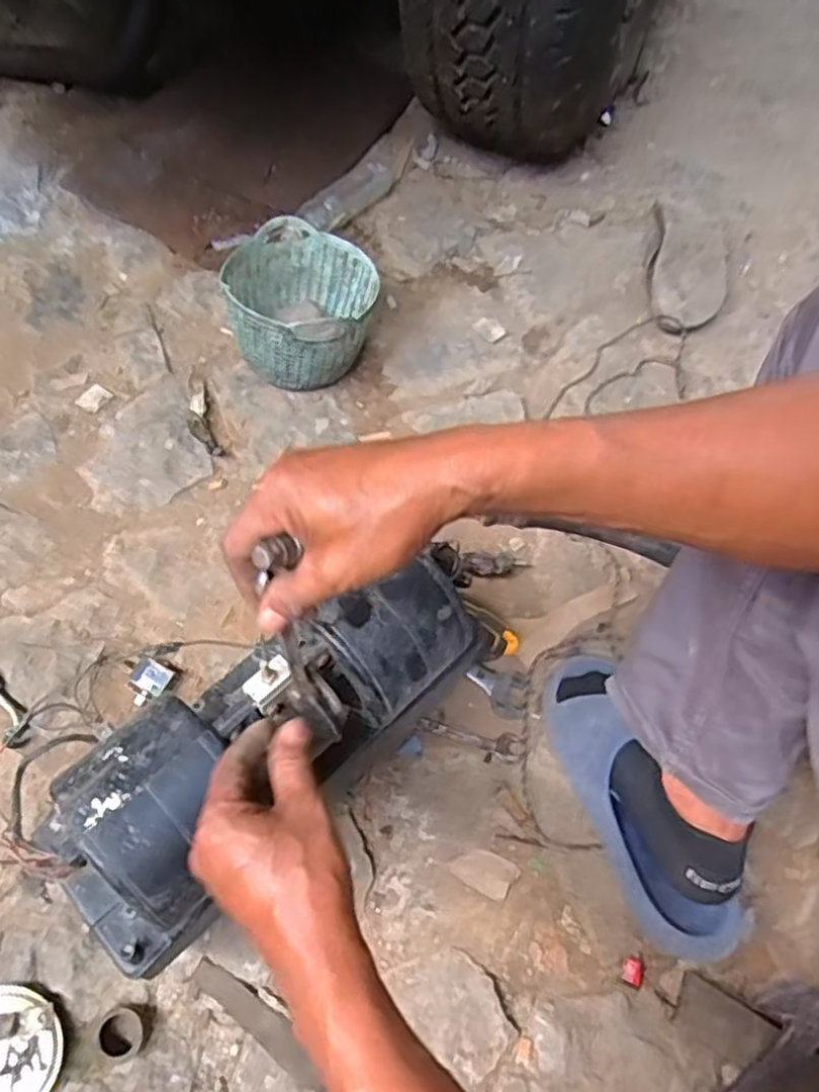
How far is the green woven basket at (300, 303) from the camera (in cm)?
94.4
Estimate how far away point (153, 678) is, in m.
0.782
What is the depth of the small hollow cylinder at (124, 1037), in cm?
65.4
